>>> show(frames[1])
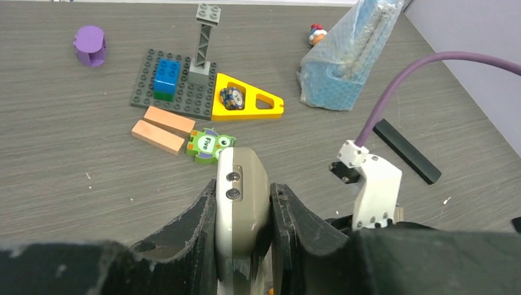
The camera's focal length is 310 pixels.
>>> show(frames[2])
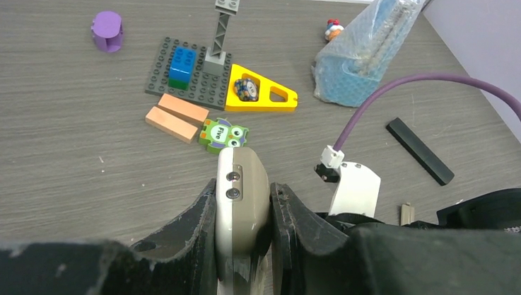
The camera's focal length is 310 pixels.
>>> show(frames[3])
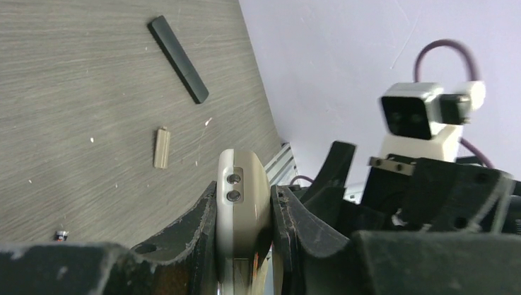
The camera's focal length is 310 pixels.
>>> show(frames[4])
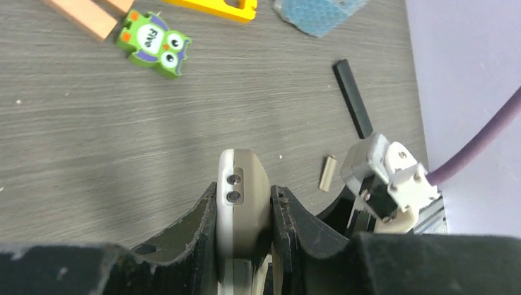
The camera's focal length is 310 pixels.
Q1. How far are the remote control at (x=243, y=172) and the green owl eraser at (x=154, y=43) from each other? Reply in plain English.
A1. Straight-line distance, the remote control at (x=243, y=172) to the green owl eraser at (x=154, y=43): 9.9in.

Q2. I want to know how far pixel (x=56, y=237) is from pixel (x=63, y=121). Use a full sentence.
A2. From pixel (x=56, y=237) to pixel (x=63, y=121) it is 4.0in.

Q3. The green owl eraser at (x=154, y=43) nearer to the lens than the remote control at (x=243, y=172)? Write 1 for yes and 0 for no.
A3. 0

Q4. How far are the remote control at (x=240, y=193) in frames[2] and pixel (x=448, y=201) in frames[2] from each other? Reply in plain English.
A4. Straight-line distance, the remote control at (x=240, y=193) in frames[2] to pixel (x=448, y=201) in frames[2]: 22.0in.

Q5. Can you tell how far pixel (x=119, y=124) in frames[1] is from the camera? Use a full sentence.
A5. The depth at pixel (x=119, y=124) in frames[1] is 18.0in.

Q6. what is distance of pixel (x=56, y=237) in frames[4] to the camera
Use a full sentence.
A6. The estimated depth of pixel (x=56, y=237) in frames[4] from the camera is 10.3in.

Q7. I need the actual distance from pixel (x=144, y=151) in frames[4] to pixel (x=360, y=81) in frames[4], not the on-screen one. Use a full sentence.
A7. The distance from pixel (x=144, y=151) in frames[4] to pixel (x=360, y=81) in frames[4] is 17.6in.

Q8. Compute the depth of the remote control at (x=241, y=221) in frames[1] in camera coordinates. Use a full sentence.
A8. The remote control at (x=241, y=221) in frames[1] appears at a camera distance of 4.2in.

